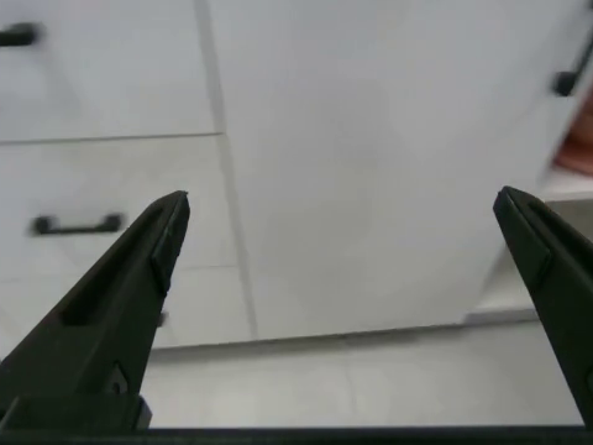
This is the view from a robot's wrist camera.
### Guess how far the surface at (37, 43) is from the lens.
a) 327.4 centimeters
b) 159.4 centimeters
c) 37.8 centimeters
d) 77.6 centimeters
c) 37.8 centimeters

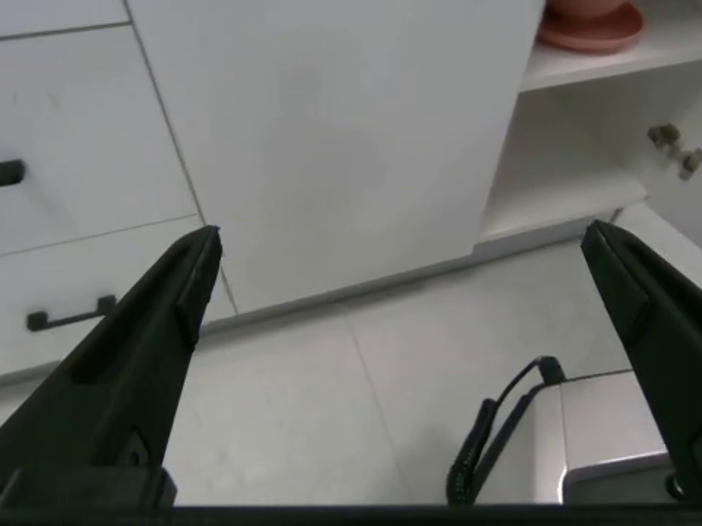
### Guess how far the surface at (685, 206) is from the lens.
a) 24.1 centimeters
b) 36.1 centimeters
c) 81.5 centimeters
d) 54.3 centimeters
c) 81.5 centimeters

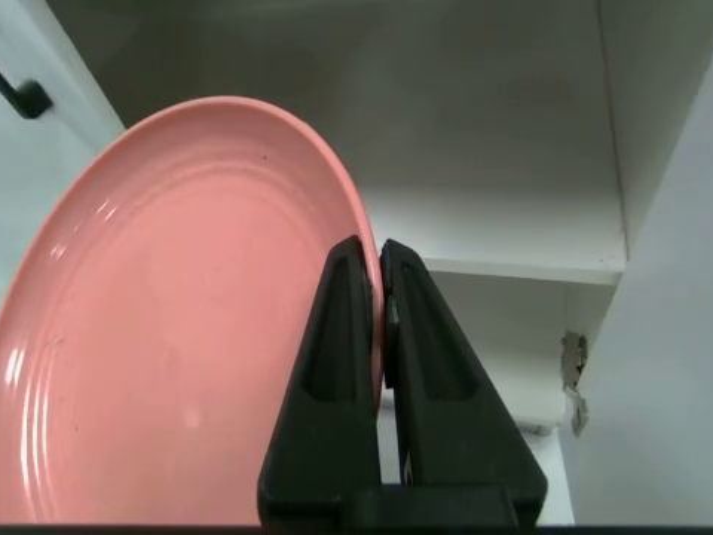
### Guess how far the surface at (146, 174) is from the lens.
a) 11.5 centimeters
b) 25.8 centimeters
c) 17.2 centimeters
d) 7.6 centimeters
c) 17.2 centimeters

